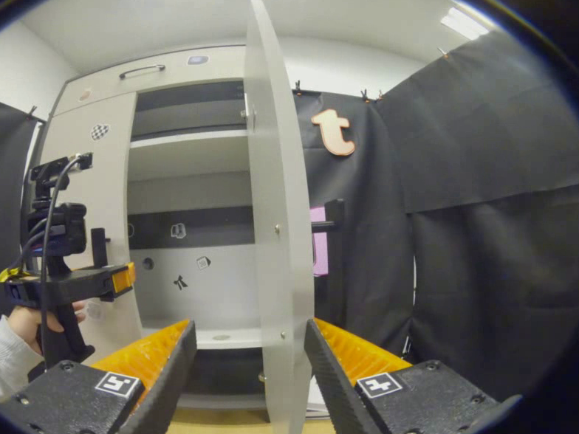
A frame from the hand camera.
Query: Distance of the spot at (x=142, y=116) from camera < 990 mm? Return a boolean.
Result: True
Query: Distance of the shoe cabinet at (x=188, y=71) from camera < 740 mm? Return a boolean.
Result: True
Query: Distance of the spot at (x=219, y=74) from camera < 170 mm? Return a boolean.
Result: False
